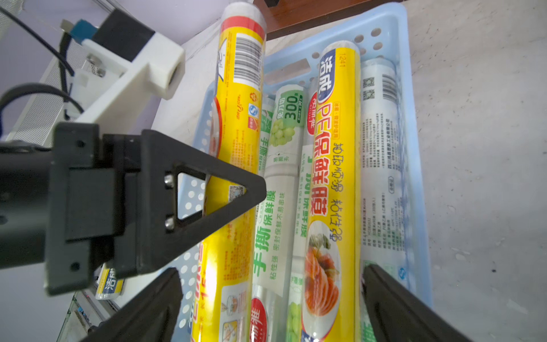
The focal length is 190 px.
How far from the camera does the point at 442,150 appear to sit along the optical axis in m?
0.18

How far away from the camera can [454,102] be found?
187mm

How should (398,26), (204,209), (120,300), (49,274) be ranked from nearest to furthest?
1. (49,274)
2. (204,209)
3. (398,26)
4. (120,300)

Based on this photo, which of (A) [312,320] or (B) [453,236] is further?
(B) [453,236]

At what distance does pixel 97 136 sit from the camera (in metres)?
0.09

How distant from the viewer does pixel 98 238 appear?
9.0cm

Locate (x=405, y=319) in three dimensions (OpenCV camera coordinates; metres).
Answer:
(0.046, 0.048, 0.064)

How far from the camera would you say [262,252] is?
0.647 ft

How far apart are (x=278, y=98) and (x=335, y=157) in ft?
0.45

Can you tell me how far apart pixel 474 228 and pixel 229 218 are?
0.640 feet

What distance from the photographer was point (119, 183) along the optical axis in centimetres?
9.7

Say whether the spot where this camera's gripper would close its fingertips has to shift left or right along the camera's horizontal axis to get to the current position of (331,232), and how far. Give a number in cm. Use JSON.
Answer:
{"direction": "right", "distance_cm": 4.3}

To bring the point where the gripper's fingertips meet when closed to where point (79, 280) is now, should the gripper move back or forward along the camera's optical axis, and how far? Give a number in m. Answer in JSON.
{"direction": "back", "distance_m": 0.017}

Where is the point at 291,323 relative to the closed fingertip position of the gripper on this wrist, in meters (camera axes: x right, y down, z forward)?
(0.018, 0.077, 0.073)

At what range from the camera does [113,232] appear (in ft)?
0.29

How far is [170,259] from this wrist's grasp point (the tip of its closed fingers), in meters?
0.05

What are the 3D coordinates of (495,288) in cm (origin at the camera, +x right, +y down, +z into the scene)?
(16.5, 8.3, 14.0)

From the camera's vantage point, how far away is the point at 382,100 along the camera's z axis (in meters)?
0.18

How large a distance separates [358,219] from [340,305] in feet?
0.18

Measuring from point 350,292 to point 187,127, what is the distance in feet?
1.53

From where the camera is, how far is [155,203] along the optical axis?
10.1cm

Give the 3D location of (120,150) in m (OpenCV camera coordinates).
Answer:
(-0.080, -0.009, 0.103)

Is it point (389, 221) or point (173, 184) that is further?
point (389, 221)

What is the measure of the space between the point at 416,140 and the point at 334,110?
64mm

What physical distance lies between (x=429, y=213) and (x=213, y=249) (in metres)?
0.19

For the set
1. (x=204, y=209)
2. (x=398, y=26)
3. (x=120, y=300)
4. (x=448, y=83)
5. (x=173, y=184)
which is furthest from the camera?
(x=120, y=300)
